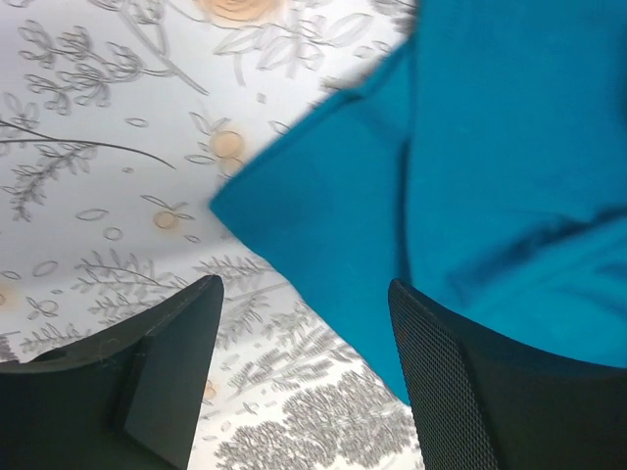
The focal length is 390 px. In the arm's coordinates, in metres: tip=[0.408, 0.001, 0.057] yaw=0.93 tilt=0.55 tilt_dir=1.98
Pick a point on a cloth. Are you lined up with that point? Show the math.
Cloth: at (491, 147)
Where the gripper would land: (280, 247)
Error right in the image ≈ 0.109 m
Error up in the image ≈ 0.043 m
Image right, in the arm's axes = (cos(yaw), sin(yaw)) = (cos(0.93), sin(0.93)) = (0.598, 0.802)
Image up, in the arm's axes = (-sin(yaw), cos(yaw)) = (-0.802, 0.598)
Move = error right * image right + error up * image up = 0.109 * (0.598, 0.802) + 0.043 * (-0.802, 0.598) = (0.031, 0.113) m
New position = tip + move = (0.408, 0.001) + (0.031, 0.113) = (0.439, 0.114) m
Distance to move = sqrt(0.031^2 + 0.113^2) = 0.117 m
Lined up (within 0.02 m)? 0.117 >= 0.02, so no
